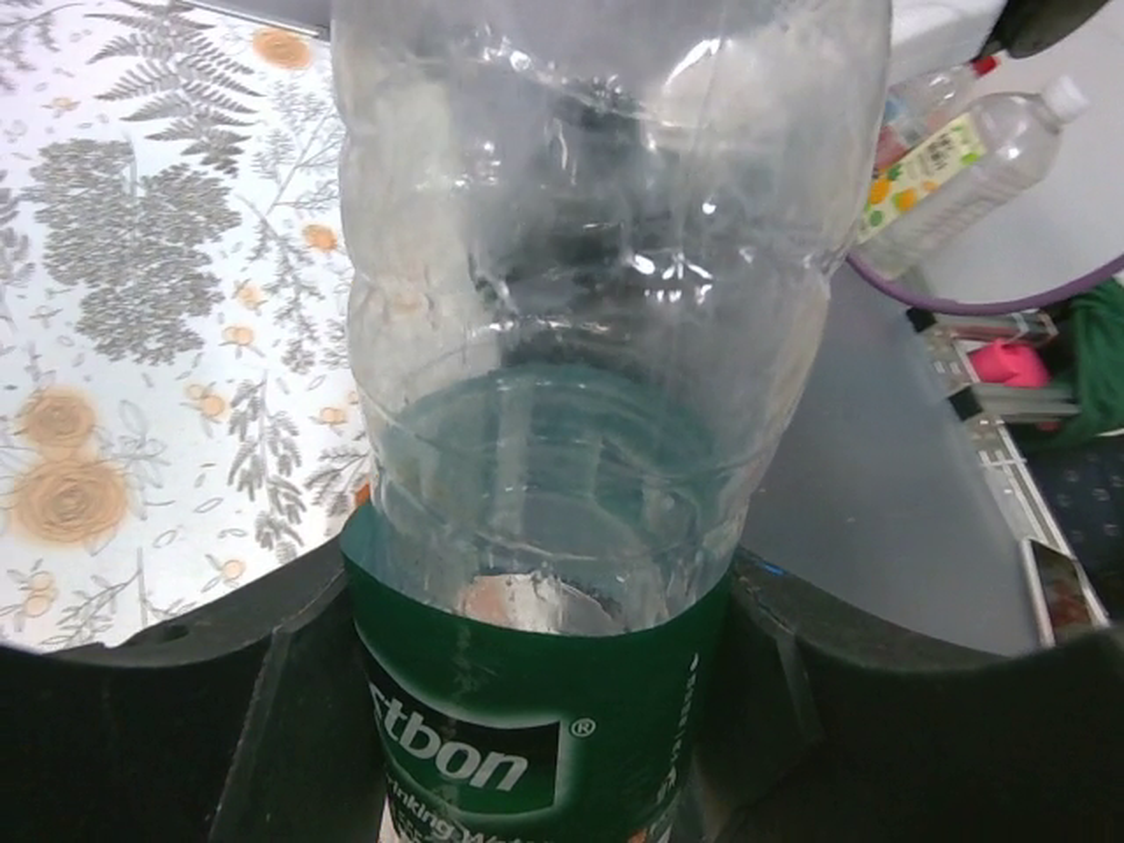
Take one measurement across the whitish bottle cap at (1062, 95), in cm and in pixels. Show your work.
Actual size ≈ 3.8 cm
Endpoints: (1050, 83), (1081, 114)
Size in the image = sqrt((1081 - 1050)^2 + (114 - 83)^2) = 44 px
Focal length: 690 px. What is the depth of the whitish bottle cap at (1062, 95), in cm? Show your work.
Depth = focal length * actual size / size in the image = 690 * 3.8 / 44 = 59.6 cm
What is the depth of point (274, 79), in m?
0.484
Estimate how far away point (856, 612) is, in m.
0.085
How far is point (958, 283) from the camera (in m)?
2.074
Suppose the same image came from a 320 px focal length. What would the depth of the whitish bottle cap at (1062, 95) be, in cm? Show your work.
Depth = focal length * actual size / size in the image = 320 * 3.8 / 44 = 27.6 cm
